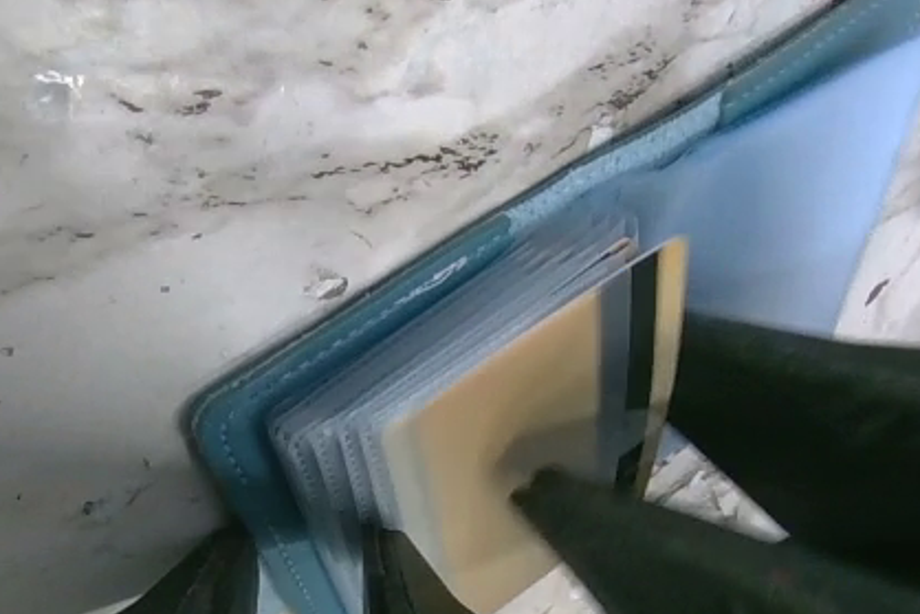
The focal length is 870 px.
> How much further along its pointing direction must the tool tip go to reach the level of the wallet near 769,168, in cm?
6.1 centimeters
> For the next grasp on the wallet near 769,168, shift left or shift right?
right
